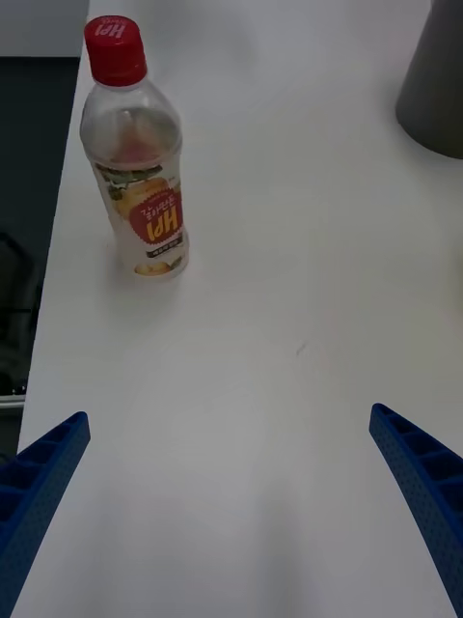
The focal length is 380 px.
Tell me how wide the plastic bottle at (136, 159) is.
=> ~63 millimetres
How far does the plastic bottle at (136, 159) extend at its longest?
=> ~199 millimetres
